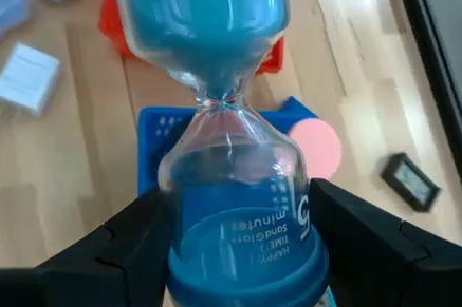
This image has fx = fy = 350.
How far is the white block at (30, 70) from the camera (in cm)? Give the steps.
True size ≈ 4.6 cm
Edges: (16, 104), (38, 52)
Size in the image = √((38 - 16)² + (104 - 52)²) = 56 px
Depth = focal length · true size / size in the image = 350 · 4.6 / 56 = 28.7 cm
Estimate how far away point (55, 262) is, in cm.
6.1
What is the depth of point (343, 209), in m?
0.080
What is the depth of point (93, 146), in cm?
29.4
